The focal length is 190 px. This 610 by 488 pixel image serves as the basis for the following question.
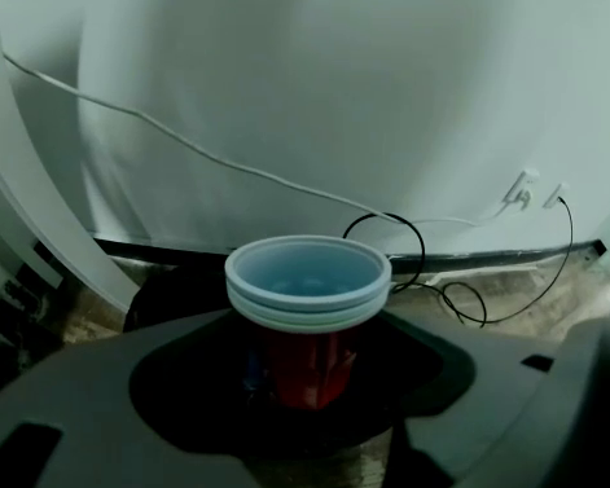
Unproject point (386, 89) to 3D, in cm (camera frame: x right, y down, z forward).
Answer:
(10.9, -20.1, 19.7)

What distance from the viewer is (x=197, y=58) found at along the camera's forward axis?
6.21 inches

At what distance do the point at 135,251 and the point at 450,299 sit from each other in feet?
3.253

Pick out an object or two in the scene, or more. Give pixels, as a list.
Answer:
- black cable (421, 241)

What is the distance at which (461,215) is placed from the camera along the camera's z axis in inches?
15.66

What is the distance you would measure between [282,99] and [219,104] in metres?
0.087

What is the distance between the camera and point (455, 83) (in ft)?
0.579

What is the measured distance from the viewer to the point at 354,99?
209mm

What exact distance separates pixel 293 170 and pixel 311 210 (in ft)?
0.321

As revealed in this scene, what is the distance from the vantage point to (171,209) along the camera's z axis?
1.192 ft

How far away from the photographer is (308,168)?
298 mm

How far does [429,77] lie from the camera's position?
0.577ft

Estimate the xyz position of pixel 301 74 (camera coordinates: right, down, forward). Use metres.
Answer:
(-0.006, -0.206, 0.185)

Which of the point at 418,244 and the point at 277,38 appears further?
the point at 418,244

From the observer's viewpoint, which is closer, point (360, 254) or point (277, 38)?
point (360, 254)

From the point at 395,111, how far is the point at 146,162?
41.8 centimetres

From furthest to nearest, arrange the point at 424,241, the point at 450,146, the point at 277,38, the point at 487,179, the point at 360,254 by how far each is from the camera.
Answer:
the point at 424,241 > the point at 487,179 > the point at 450,146 > the point at 277,38 > the point at 360,254

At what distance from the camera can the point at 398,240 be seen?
1.487 feet
